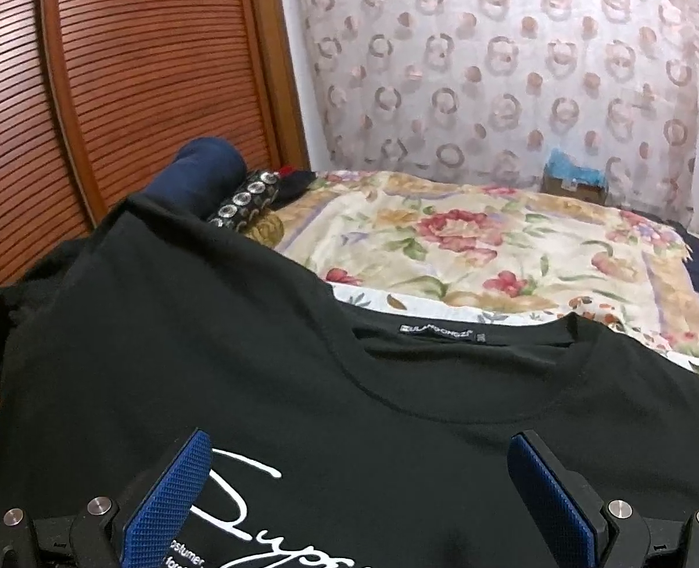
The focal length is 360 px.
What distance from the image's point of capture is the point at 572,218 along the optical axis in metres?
0.962

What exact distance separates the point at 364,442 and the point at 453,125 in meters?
1.909

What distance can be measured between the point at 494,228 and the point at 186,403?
958 mm

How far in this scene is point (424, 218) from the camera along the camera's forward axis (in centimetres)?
106.3

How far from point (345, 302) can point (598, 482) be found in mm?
221

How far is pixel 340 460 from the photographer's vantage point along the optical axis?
0.168 meters

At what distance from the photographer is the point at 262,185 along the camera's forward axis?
1.037 ft

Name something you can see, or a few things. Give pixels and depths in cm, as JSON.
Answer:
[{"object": "black T-shirt", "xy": [427, 407], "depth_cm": 18.7}, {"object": "wardrobe door", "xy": [137, 88], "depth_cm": 68.9}]

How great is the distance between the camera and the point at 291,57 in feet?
6.011

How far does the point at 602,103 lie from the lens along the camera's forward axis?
1.277 meters

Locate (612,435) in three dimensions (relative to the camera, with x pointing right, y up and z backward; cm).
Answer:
(14.4, -7.7, -14.2)

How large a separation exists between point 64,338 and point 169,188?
14.4 centimetres

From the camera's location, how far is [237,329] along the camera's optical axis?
0.224 m

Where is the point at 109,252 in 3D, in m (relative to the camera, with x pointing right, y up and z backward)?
(-0.179, 0.029, -0.224)

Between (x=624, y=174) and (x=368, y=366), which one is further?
(x=624, y=174)

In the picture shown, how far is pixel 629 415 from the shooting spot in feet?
0.484

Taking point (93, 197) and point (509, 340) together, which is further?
point (93, 197)
